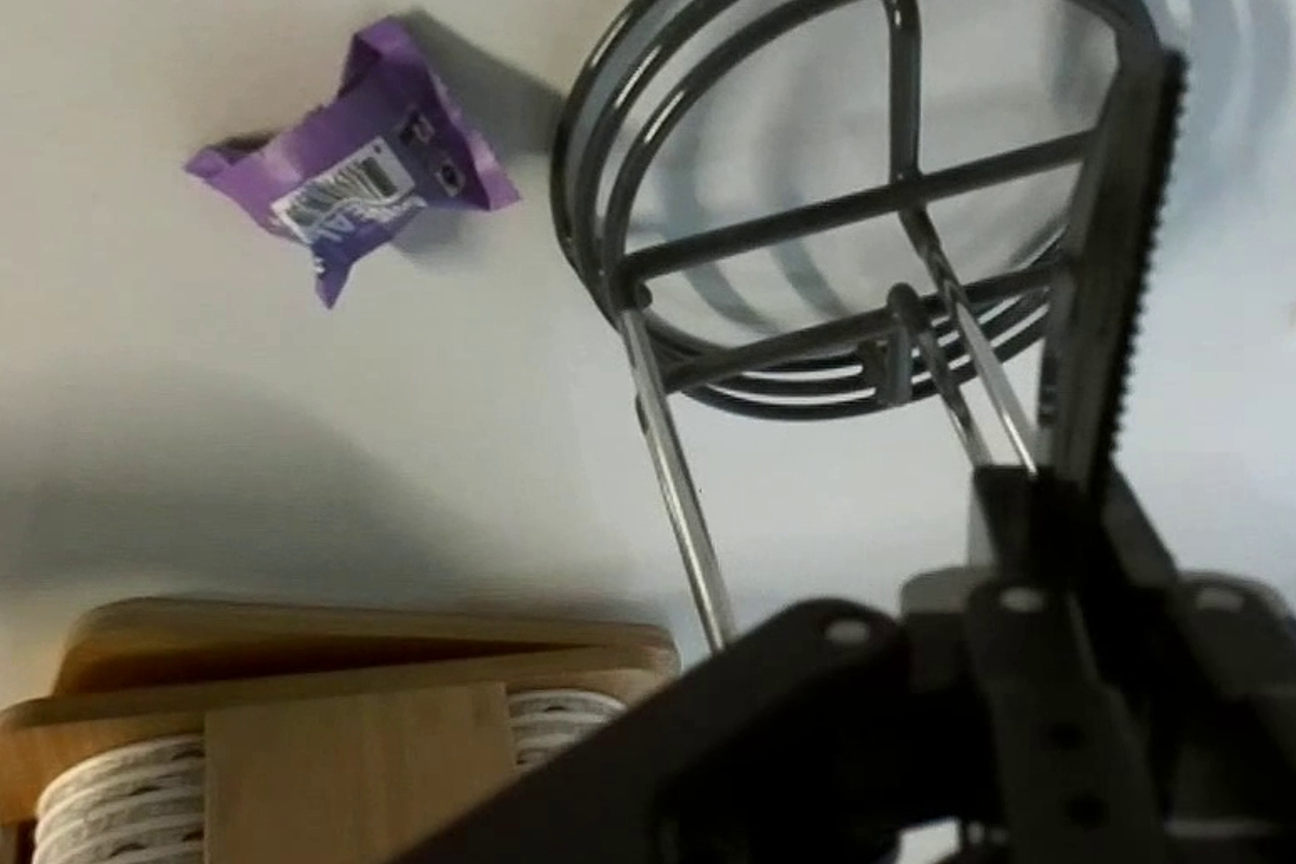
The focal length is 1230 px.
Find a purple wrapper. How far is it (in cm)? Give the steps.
Location: (387, 158)
Edge pixels: (273, 233), (456, 103)
Apparent size = √((456 − 273)² + (233 − 103)²) = 224 px
True size ≈ 5.1 cm
Depth = focal length × true size ÷ apparent size = 1230 × 5.1 ÷ 224 = 28.0 cm
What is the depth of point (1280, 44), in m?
0.357
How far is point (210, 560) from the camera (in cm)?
39.5
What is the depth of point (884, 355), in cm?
35.8
